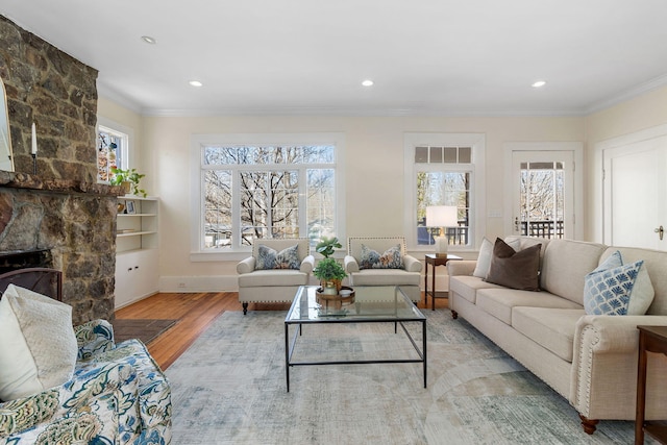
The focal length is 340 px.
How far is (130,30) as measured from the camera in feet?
9.36

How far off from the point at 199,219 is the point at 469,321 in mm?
3837

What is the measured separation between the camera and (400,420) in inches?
74.4

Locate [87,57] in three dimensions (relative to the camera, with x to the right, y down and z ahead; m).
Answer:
(-2.43, -1.62, 3.35)

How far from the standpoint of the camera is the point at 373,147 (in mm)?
4992

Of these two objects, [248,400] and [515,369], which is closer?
[248,400]

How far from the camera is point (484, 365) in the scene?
2.56 m

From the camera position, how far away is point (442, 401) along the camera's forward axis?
2076 millimetres

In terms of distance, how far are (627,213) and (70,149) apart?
21.3 feet

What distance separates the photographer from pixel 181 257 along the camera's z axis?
5.00 meters

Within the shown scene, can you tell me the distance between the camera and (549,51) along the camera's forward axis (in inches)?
126

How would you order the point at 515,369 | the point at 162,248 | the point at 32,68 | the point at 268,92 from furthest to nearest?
1. the point at 162,248
2. the point at 268,92
3. the point at 32,68
4. the point at 515,369

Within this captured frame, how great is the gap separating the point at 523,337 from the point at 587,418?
0.62 meters

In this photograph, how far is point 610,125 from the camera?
4.59m

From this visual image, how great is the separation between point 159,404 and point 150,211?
4268 mm

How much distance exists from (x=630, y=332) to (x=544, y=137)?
411 centimetres

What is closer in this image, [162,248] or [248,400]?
[248,400]

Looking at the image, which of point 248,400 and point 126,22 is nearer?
point 248,400

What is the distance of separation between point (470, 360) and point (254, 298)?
237cm

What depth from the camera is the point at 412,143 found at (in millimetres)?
4996

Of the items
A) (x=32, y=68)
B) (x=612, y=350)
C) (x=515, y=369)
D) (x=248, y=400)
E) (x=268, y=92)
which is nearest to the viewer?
(x=612, y=350)

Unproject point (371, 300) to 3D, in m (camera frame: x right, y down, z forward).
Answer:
(0.31, 0.65, 2.81)

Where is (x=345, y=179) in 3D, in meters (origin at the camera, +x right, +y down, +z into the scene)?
(0.18, -0.63, 4.98)
